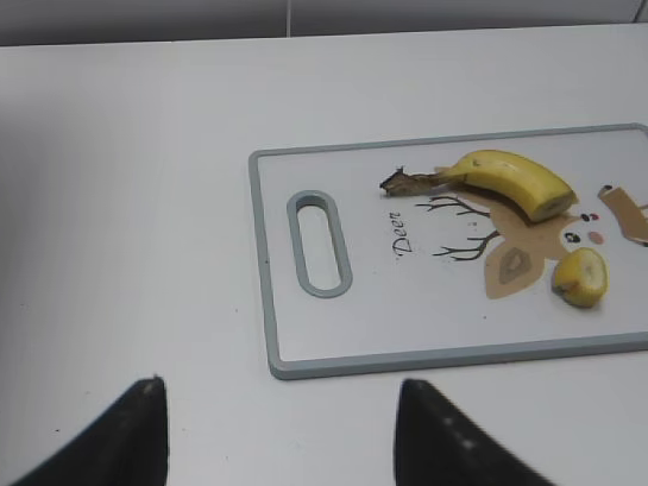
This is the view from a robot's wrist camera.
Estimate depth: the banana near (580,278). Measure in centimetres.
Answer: 39.7 cm or so.
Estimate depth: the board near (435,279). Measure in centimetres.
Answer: 42.3 cm or so.
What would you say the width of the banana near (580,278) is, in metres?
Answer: I'd estimate 0.037 m.
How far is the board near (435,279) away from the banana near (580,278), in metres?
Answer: Roughly 0.093 m.
